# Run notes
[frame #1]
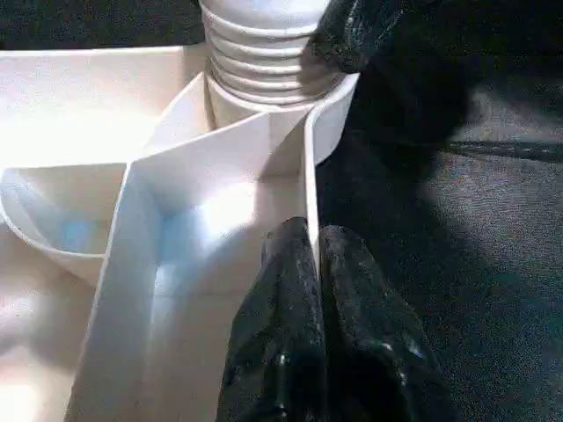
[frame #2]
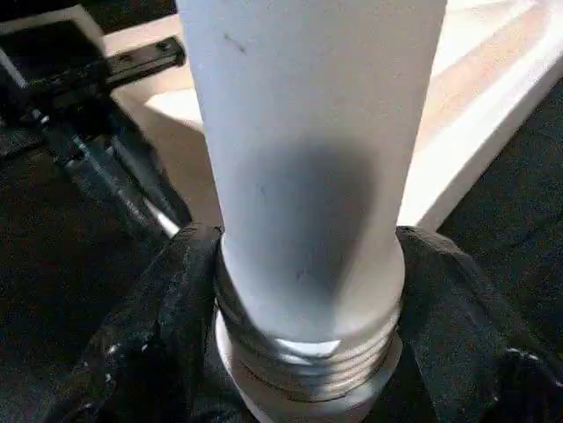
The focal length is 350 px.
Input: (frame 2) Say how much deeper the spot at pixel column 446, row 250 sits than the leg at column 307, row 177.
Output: Around 25 millimeters.
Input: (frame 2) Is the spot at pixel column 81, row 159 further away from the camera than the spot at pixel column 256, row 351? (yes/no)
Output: Yes.
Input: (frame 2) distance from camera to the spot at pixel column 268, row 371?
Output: Around 82 millimeters.
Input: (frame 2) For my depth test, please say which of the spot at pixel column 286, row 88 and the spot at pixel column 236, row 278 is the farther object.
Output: The spot at pixel column 236, row 278.
